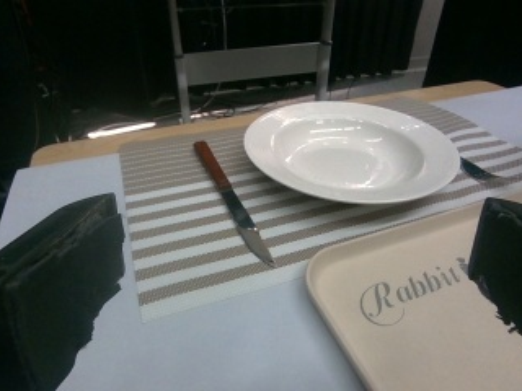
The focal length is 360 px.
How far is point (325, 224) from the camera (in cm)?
31.1
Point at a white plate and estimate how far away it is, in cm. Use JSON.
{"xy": [353, 152], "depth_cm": 40.2}
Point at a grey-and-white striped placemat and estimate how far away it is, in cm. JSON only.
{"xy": [198, 267], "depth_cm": 26.9}
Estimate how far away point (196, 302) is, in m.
0.244
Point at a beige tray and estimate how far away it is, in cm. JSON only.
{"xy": [431, 342], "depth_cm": 21.7}
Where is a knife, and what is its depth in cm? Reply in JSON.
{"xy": [247, 228], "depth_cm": 30.3}
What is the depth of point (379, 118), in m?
0.424
